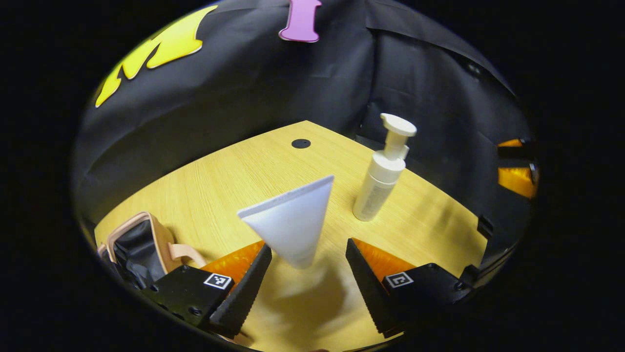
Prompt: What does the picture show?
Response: A fisheye view of a gripper over a light wooden table with a white tube, a white pump bottle and a pinkish-beige and black container, in front of a dark cloth with coloured letters.

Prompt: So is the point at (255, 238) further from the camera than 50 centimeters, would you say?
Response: No.

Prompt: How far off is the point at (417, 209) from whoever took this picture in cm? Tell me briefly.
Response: Estimated at 27.0 centimeters.

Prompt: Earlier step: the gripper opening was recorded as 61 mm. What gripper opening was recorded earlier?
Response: 61 mm

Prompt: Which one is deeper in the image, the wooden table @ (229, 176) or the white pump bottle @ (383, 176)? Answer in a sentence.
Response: I think the wooden table.

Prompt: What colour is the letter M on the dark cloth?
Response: Yellow

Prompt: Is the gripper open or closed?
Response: Open

